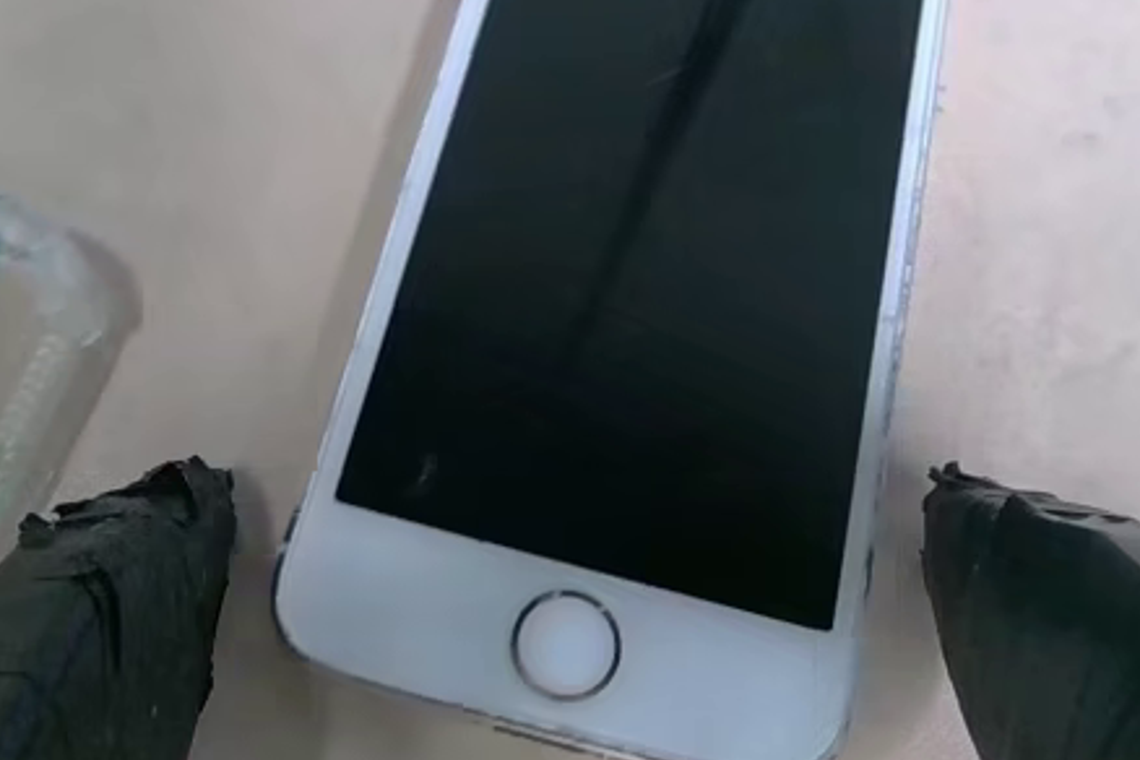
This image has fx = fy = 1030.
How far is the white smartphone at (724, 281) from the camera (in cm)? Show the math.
Real size ~ 5.2 cm
Opposite edges: (398, 197), (902, 328)
Size in the image = sqrt((902 - 398)**2 + (328 - 197)**2) = 521 px
Depth = focal length * real size / size in the image = 1030 * 5.2 / 521 = 10.3 cm
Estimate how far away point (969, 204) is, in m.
0.115
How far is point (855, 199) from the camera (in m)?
0.106
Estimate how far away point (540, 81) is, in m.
0.107
